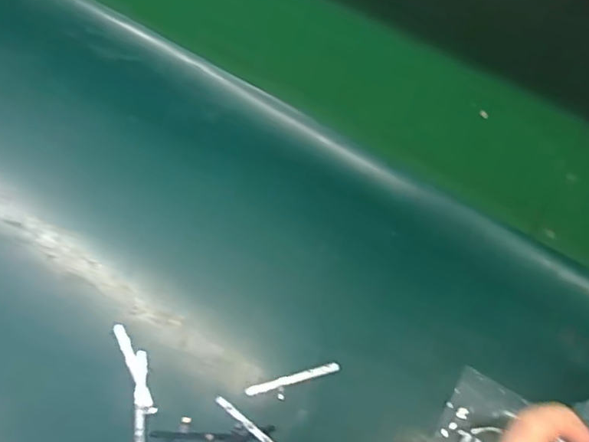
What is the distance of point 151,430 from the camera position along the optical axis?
368 millimetres

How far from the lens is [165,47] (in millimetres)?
492

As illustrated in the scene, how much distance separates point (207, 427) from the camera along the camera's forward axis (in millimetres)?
365

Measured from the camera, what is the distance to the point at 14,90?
0.582m

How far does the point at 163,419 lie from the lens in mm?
371

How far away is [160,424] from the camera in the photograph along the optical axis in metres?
0.369

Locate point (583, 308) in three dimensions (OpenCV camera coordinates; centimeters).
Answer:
(20.1, 6.0, 37.0)

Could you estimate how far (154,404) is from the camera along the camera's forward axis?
0.375m

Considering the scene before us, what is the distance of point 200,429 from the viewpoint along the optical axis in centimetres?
36.5

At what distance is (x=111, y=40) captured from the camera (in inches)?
19.70

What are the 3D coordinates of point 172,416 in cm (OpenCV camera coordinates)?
(-7.4, 12.2, 37.1)
